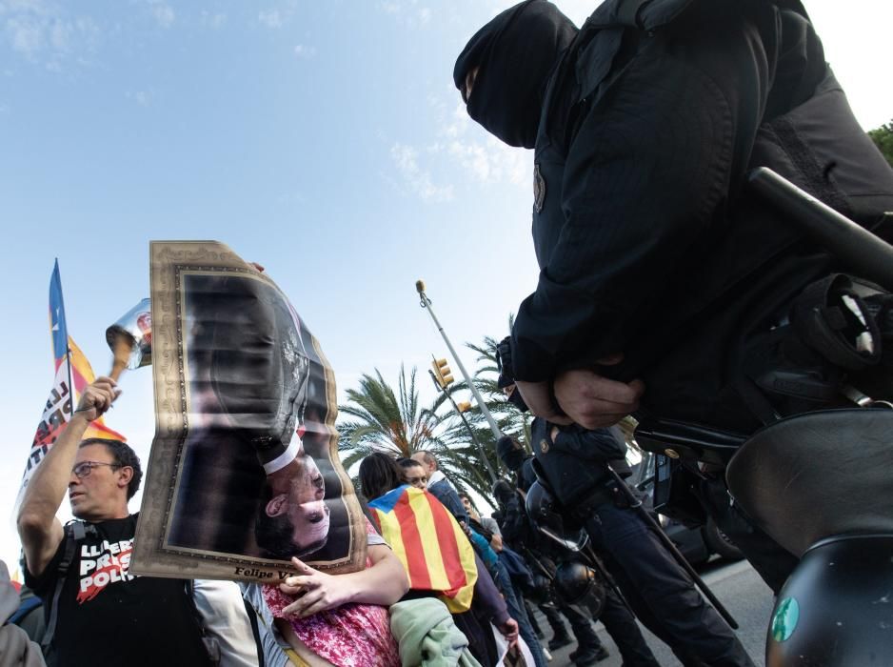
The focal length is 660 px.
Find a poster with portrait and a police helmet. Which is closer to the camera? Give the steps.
Poster with portrait: at (239, 430), depth ≈ 132.7 cm
Police helmet: at (580, 586), depth ≈ 300.4 cm
Depths: 132.7 < 300.4
Closer: poster with portrait
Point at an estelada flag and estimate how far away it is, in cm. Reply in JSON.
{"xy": [61, 386], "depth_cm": 217.3}
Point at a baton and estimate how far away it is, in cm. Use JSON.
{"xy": [673, 550], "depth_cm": 219.9}
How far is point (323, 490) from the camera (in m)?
1.461
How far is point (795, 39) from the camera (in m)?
1.041
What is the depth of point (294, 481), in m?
1.410
